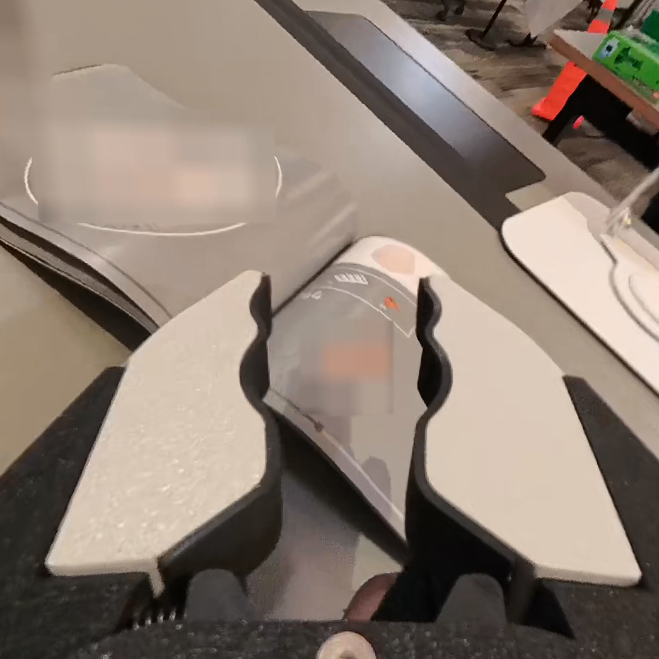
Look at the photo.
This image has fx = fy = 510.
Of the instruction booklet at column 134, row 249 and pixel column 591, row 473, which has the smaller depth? Pixel column 591, row 473.
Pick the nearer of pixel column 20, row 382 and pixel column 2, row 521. Pixel column 2, row 521.
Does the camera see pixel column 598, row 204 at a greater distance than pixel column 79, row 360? Yes.
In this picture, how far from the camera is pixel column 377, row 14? 20.4 in.
